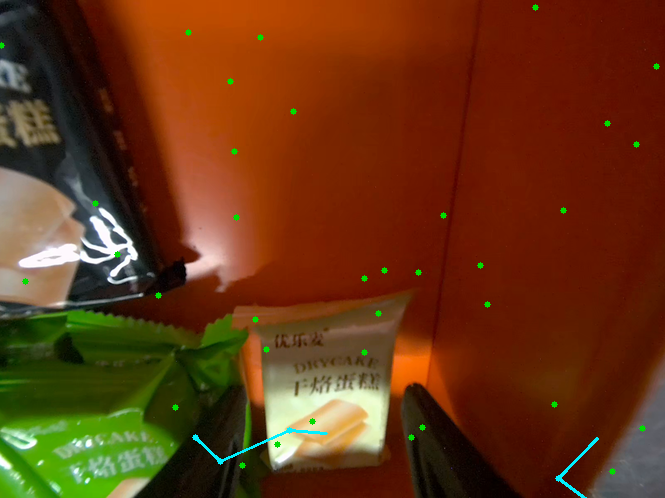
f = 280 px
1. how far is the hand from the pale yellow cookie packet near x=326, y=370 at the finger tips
Estimated at 1.3 cm.
